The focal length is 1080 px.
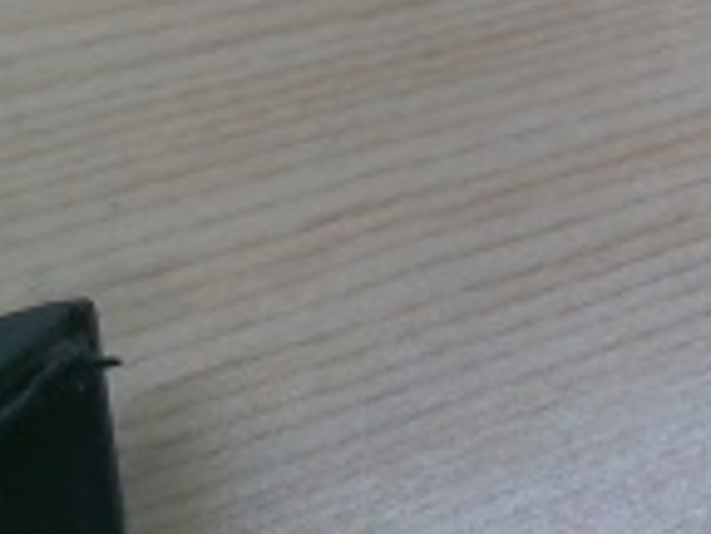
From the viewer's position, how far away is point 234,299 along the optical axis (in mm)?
110

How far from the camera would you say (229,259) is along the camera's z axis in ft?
0.37

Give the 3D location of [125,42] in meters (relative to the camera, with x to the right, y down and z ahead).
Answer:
(-0.025, -0.025, 0.127)

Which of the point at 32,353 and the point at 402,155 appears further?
the point at 402,155

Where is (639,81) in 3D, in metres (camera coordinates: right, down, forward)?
(0.031, -0.020, 0.114)

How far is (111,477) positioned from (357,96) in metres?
0.05

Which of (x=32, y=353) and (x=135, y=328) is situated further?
(x=135, y=328)

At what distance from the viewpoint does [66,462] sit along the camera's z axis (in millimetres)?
80

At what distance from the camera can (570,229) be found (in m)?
0.11

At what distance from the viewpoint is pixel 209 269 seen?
112mm

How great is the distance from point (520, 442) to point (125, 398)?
0.124 ft

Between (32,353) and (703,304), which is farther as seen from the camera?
(703,304)

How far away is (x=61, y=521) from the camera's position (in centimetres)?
8.0

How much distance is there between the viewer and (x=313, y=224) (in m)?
0.11

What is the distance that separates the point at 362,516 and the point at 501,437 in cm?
1.4

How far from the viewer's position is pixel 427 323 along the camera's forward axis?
0.345 feet

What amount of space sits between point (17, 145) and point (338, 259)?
0.126 ft

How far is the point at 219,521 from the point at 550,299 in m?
0.04

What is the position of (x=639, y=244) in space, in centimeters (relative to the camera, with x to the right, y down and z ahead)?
(2.9, -0.2, 10.5)

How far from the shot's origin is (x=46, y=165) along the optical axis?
0.394 feet
